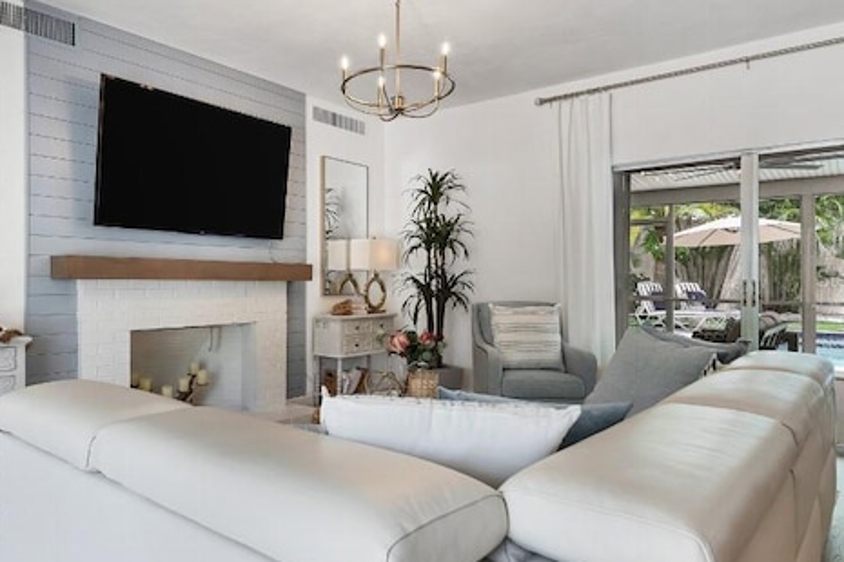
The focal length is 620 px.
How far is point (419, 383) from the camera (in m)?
2.914
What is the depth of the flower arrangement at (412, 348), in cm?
303.3
